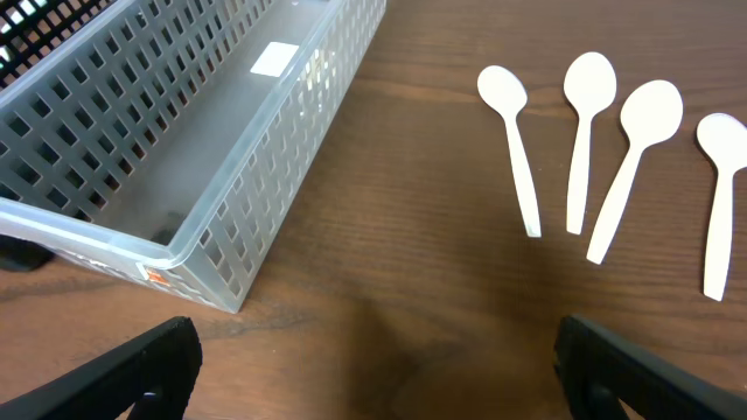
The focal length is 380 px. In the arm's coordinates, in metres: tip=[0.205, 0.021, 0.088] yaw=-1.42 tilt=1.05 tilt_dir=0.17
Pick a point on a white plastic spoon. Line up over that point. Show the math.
White plastic spoon: at (721, 132)
Spot straight below the gripper: (375, 408)
Error right in the picture ≈ 0.250 m
Error up in the picture ≈ 0.179 m
Picture right, in the arm's axes = (cos(yaw), sin(yaw)) = (cos(-1.42), sin(-1.42)) = (0.150, -0.989)
Picture up, in the arm's axes = (-sin(yaw), cos(yaw)) = (0.989, 0.150)
Move = error right × picture right + error up × picture up = 0.250 × (0.150, -0.989) + 0.179 × (0.989, 0.150) = (0.215, -0.220) m
Target = tip + move = (0.205, 0.021) + (0.215, -0.220) = (0.420, -0.199) m
Length of the move = √(0.215² + (-0.220)²) = 0.308 m
Lined up before the move (within 0.02 m)? 0.308 ≥ 0.02, so no
